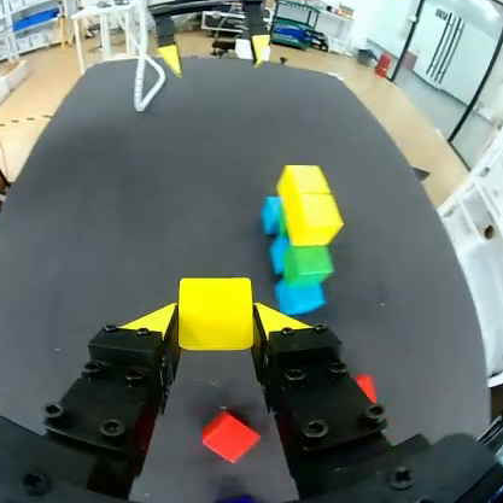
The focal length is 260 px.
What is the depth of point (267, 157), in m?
0.34
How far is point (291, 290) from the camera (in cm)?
20.4
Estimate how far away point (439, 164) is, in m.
1.90
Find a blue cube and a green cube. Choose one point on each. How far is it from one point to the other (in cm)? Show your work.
Blue cube: at (272, 214), depth ~ 25.2 cm
Green cube: at (306, 264), depth ~ 18.7 cm
Offset across the image ~ 4.2 cm
Depth offset = 25.2 - 18.7 = 6.5 cm
Straight-line distance = sqrt(offset across the image**2 + depth offset**2) = sqrt(4.2**2 + 6.5**2) = 7.7 cm
